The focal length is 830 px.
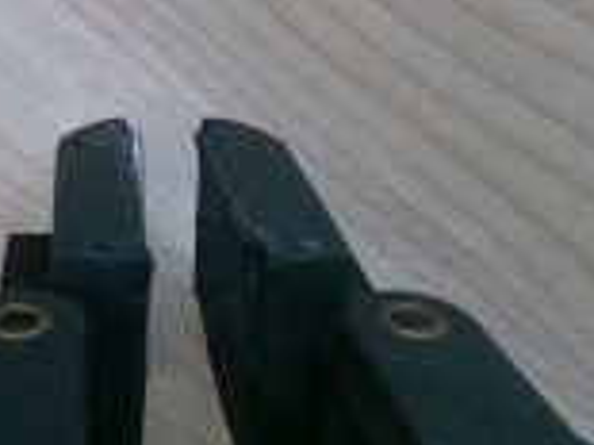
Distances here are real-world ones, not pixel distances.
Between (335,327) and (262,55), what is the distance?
0.239 ft

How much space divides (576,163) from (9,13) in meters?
0.094

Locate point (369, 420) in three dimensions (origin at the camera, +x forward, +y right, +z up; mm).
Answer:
(70, 5, -15)

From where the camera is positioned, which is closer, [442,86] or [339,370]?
[339,370]

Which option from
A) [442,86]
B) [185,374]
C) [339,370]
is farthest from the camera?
[442,86]

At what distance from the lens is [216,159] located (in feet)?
0.304

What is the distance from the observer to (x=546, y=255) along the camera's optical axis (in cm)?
13.2

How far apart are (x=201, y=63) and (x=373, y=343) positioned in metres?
0.077

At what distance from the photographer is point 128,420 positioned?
78 mm

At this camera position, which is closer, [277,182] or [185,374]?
[277,182]

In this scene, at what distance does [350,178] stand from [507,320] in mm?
29

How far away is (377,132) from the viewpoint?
137mm

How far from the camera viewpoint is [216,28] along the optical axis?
0.460 ft

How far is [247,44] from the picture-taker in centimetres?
14.0

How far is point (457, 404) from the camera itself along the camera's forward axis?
67 mm

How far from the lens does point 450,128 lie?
0.138m

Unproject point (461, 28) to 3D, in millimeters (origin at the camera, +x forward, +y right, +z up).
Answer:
(145, 26, 32)

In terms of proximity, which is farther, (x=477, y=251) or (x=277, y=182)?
(x=477, y=251)

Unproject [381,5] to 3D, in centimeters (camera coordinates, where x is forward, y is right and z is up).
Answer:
(14.5, 1.4, 3.7)

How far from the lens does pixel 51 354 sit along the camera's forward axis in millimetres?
66

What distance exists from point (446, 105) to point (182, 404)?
0.063 m

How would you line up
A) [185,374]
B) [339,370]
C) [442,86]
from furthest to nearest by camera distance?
1. [442,86]
2. [185,374]
3. [339,370]
